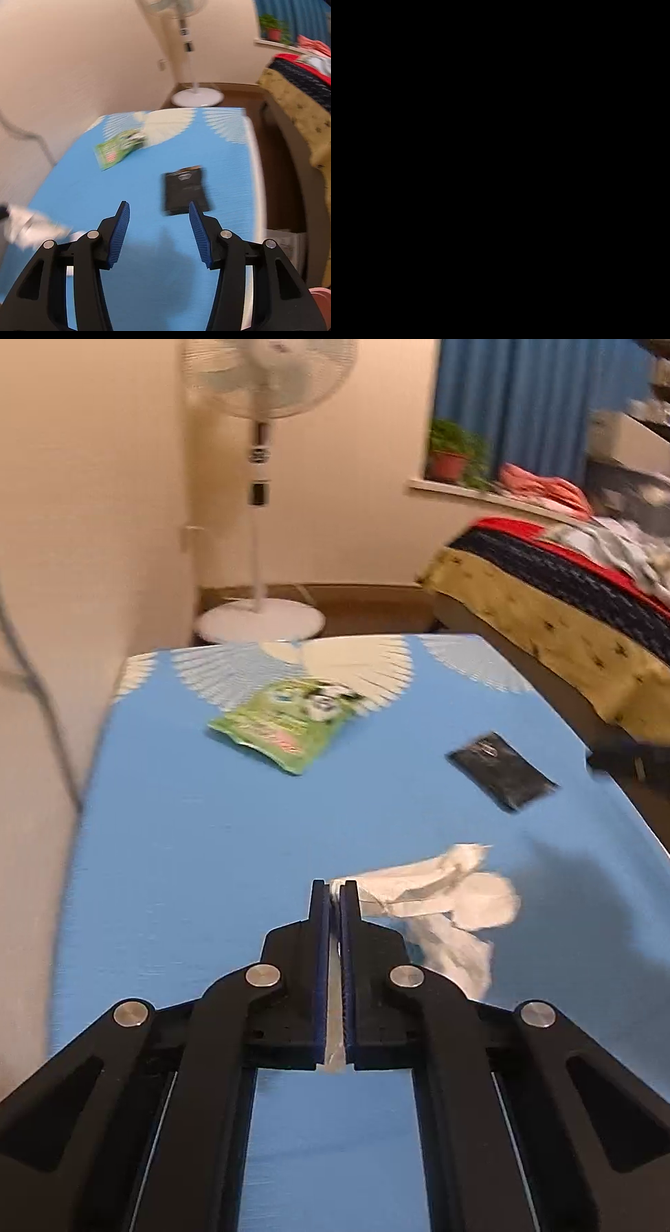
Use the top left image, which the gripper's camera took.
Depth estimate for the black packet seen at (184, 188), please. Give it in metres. Looking through the camera, the black packet seen at (184, 188) is about 0.243 m away.
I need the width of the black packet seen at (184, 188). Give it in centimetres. The true width of the black packet seen at (184, 188) is 6.7 cm.
